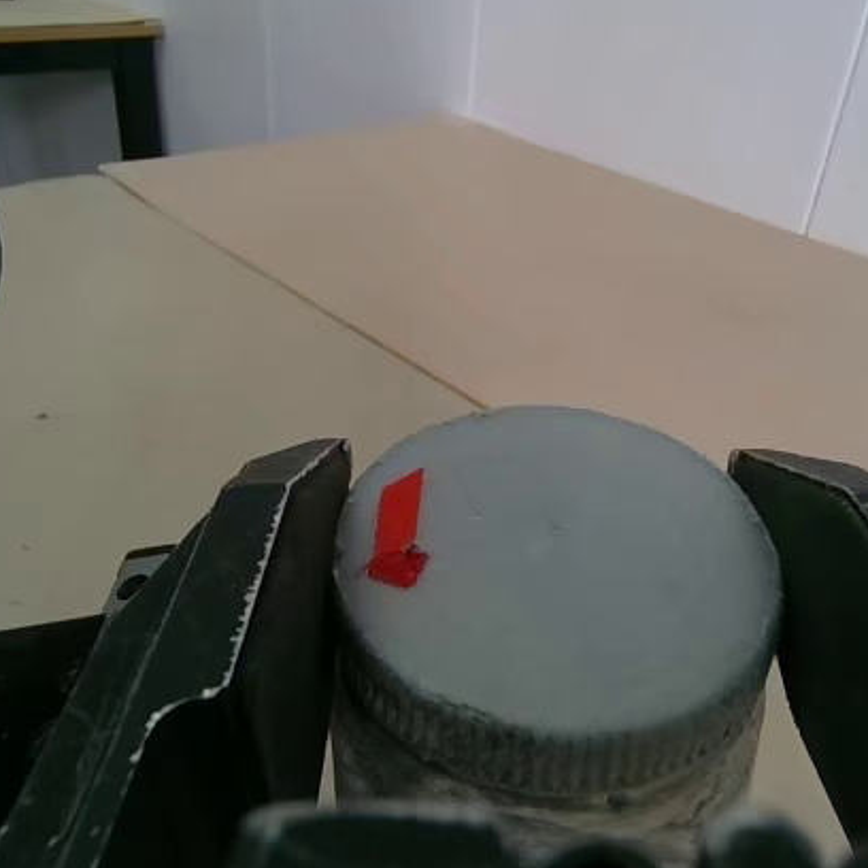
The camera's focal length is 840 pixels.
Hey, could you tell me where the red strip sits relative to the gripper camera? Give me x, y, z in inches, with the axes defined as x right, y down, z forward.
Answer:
(-0.3, 0.6, 3.2)
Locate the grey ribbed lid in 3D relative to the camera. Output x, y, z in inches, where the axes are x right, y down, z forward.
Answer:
(0.4, 0.9, 2.9)
